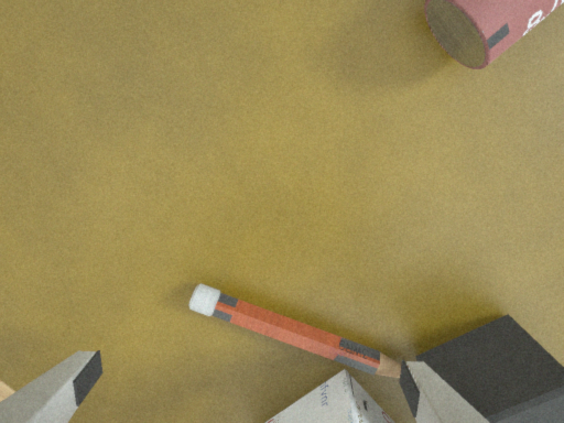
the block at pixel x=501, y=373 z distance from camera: 11.5 cm
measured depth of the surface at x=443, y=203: 12.8 cm
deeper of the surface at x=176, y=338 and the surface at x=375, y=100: The surface at x=176, y=338
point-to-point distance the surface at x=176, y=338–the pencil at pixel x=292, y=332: 5.1 cm
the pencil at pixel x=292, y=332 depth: 13.4 cm
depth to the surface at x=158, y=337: 15.0 cm
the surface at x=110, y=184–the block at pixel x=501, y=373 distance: 15.1 cm
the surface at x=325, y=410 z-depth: 13.5 cm
